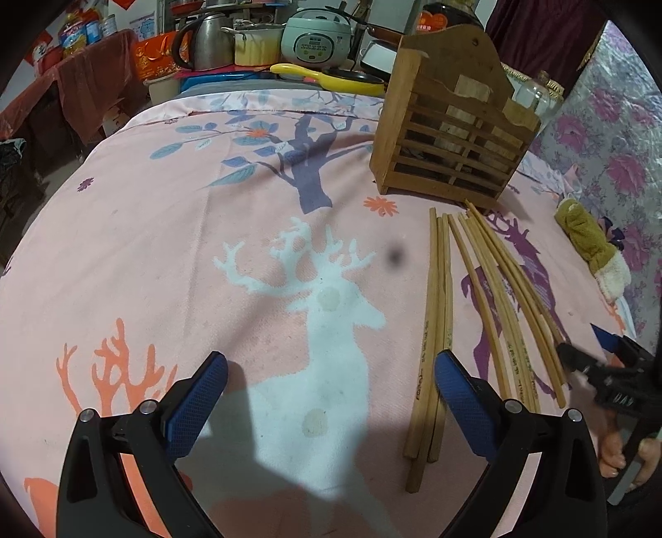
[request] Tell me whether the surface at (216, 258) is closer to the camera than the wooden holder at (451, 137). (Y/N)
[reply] Y.
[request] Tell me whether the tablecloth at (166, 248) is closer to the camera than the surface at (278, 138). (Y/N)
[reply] Y.
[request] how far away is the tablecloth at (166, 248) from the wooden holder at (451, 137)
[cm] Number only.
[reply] 24
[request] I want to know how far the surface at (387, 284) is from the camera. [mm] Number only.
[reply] 161
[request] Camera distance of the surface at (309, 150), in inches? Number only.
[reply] 9
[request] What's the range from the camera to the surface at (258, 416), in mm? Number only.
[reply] 104
